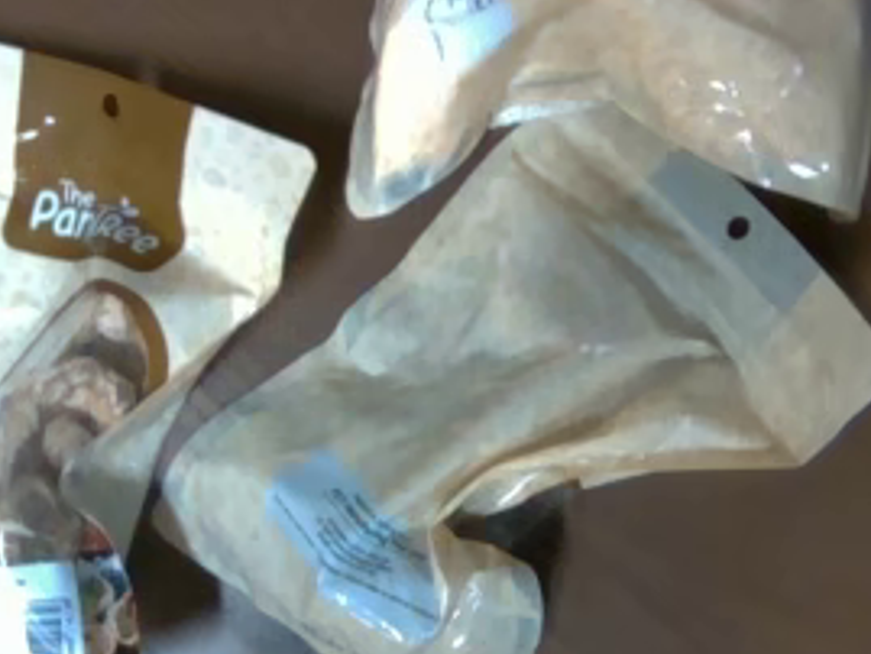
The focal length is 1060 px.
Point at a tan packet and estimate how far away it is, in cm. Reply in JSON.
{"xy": [607, 338], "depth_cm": 33.3}
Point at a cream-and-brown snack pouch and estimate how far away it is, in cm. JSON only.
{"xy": [89, 212], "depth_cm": 36.1}
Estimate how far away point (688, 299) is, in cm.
35.1
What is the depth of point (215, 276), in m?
0.337
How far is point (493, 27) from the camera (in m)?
0.318
